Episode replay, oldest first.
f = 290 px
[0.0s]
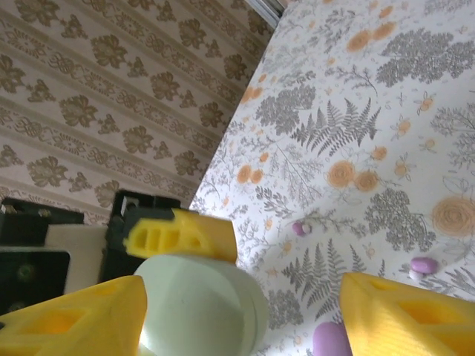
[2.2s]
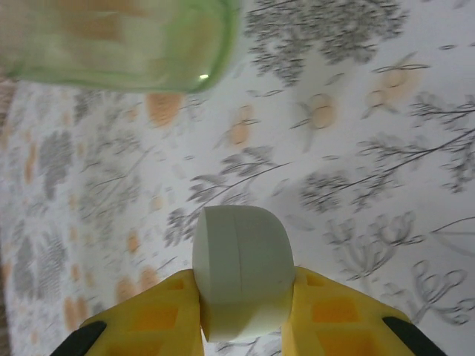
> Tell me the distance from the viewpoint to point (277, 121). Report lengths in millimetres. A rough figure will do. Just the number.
139
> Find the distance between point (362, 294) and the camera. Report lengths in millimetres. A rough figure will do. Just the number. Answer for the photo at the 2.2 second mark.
74
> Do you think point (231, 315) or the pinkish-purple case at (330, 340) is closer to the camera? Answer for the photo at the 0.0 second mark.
point (231, 315)
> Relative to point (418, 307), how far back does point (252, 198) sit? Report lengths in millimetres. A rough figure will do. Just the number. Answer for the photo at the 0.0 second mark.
458
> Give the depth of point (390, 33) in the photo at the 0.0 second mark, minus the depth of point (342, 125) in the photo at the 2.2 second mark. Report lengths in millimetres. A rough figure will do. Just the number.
317
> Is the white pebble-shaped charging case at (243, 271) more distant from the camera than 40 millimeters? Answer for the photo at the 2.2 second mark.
Yes
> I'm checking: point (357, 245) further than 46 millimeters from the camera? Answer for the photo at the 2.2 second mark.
Yes
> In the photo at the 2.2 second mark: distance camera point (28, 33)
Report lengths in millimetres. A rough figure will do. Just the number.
91
